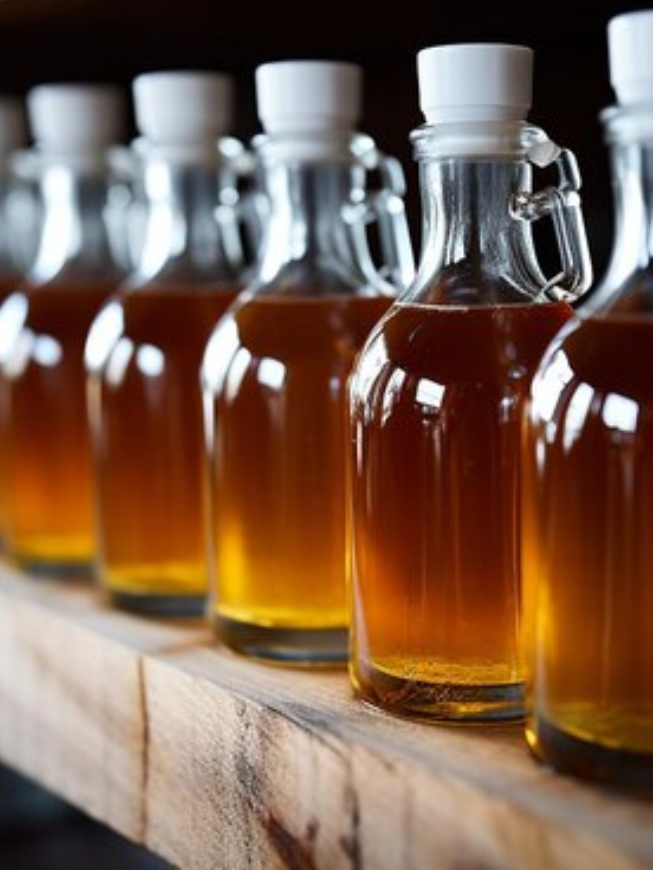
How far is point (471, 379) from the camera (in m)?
0.51
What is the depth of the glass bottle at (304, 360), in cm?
58.2
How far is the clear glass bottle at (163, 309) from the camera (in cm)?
66.0
